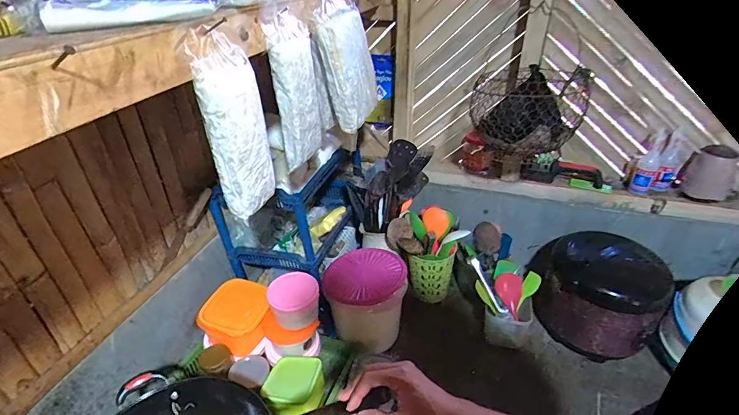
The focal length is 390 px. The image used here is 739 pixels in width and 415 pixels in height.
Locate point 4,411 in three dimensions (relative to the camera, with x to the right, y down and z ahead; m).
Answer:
(-0.553, 0.309, 0.592)

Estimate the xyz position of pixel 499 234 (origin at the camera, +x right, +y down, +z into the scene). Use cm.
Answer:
(39.2, 8.0, 117.3)

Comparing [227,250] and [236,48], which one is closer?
[236,48]

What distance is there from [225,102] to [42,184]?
1.227 feet

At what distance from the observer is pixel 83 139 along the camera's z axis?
2.139 ft

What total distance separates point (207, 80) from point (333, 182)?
2.678ft

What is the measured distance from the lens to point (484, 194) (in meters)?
1.148

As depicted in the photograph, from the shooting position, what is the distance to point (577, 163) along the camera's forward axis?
1.055 metres

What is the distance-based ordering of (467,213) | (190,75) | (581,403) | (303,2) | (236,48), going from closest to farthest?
1. (190,75)
2. (236,48)
3. (303,2)
4. (581,403)
5. (467,213)

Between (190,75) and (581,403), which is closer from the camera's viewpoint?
(190,75)

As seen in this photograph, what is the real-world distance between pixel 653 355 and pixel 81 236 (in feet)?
4.143

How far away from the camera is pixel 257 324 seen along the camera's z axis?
89.9 centimetres

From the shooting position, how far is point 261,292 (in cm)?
95.8

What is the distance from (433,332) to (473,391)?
17.2 centimetres

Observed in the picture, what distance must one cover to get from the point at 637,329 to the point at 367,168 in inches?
32.24

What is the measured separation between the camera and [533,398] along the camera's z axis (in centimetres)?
95.8

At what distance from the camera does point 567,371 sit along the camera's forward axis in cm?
95.6

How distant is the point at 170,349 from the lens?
2.973 ft

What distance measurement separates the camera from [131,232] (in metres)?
0.769

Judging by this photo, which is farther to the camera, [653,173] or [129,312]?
[653,173]

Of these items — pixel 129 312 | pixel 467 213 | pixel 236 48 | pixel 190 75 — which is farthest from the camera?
pixel 467 213

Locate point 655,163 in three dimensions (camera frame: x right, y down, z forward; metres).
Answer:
(0.739, -0.114, 1.009)

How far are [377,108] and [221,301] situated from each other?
690mm
